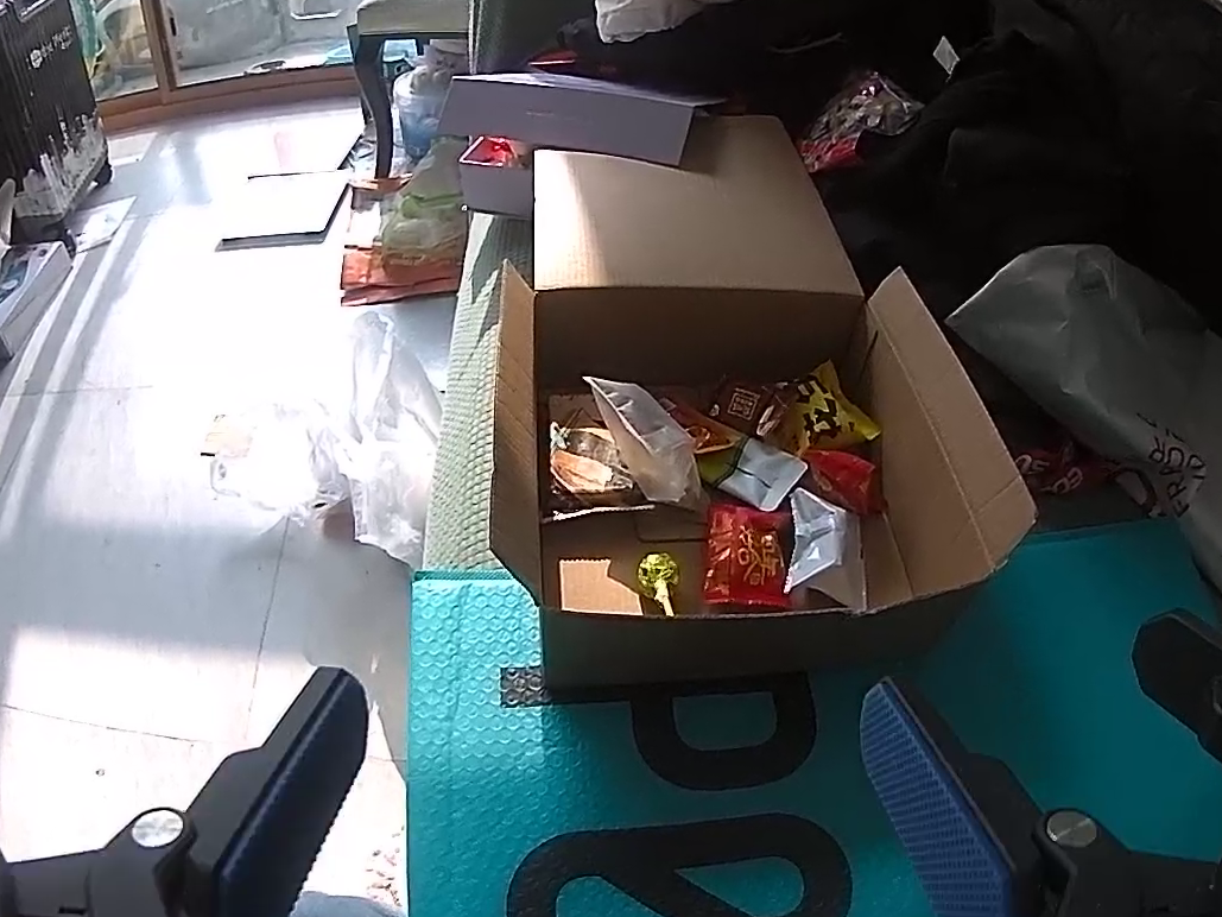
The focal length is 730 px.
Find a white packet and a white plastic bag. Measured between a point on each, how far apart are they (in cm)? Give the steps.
White packet: at (653, 447), depth: about 41.5 cm
White plastic bag: at (1095, 340), depth: about 43.5 cm
Offset in the image plane: about 33.7 cm
Depth offset = 43.5 - 41.5 = 2.0 cm
Distance = sqrt(offset in the image plane^2 + depth offset^2) = sqrt(33.7^2 + 2.0^2) = 33.8 cm
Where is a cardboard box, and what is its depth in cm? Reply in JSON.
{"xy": [713, 270], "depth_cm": 47.5}
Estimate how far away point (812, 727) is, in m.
0.37
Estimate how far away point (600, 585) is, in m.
0.42
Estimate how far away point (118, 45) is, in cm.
178.8
